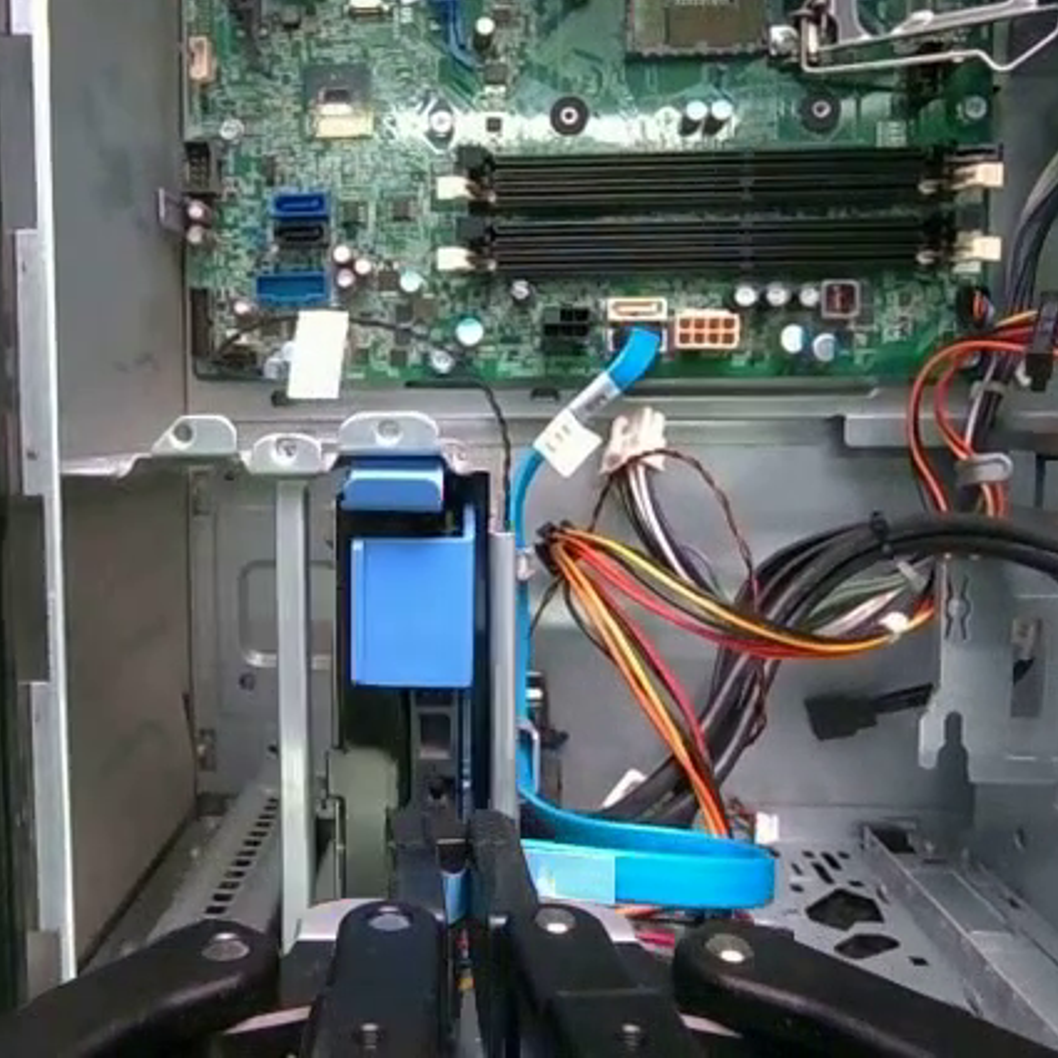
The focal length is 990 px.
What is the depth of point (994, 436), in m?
0.28
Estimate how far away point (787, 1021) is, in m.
0.10
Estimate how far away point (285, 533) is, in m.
0.18
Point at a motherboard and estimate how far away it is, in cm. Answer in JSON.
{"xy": [514, 118], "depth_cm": 30.2}
